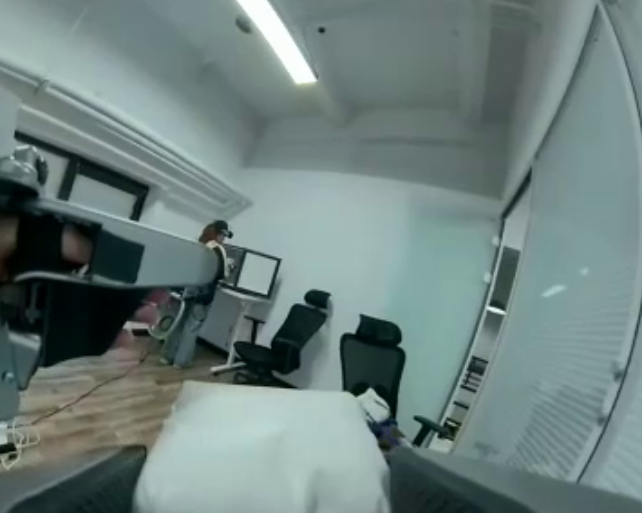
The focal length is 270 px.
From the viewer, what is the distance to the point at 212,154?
3.300 m

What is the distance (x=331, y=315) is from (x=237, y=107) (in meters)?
3.009

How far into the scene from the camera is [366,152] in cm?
322.6

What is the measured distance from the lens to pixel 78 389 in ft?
4.180

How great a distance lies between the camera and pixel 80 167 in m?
2.094

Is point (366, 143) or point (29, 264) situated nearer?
point (29, 264)

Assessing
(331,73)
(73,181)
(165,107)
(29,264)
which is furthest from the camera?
(331,73)

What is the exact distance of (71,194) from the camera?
6.805 feet

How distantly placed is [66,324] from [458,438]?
1.856 m

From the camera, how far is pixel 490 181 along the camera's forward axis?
2666 mm

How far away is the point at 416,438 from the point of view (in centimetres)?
139.9

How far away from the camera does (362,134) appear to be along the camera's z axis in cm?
331.4

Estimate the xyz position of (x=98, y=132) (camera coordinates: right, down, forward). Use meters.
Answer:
(-1.929, -1.250, 1.941)

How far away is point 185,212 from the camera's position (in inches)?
125.35

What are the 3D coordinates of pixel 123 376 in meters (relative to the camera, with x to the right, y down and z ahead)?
(-1.643, 0.968, 1.737)

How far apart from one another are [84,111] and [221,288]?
6.918 ft

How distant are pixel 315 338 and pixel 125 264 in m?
2.853

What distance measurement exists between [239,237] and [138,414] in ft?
8.376

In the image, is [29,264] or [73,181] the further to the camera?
[73,181]

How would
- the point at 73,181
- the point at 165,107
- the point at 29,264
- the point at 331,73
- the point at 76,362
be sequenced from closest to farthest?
the point at 29,264 < the point at 76,362 < the point at 73,181 < the point at 165,107 < the point at 331,73

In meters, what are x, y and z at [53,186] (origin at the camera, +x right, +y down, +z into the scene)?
(-2.499, -0.831, 1.884)

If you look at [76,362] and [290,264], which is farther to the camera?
[290,264]

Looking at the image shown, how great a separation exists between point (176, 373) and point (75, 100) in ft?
8.369
